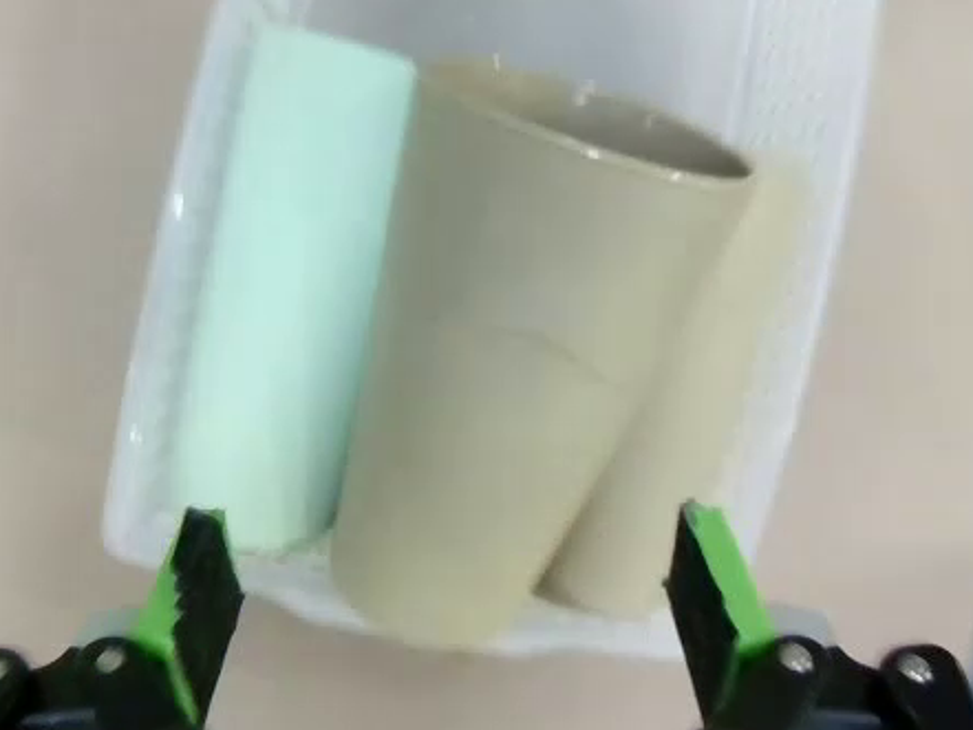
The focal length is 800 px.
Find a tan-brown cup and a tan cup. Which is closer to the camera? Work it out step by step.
Tan-brown cup: at (607, 570), depth ≈ 24.7 cm
Tan cup: at (563, 217), depth ≈ 15.9 cm
Comparison: 15.9 < 24.7
Answer: tan cup
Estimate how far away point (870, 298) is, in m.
0.34
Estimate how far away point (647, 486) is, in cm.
24.2
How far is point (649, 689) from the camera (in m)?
0.32
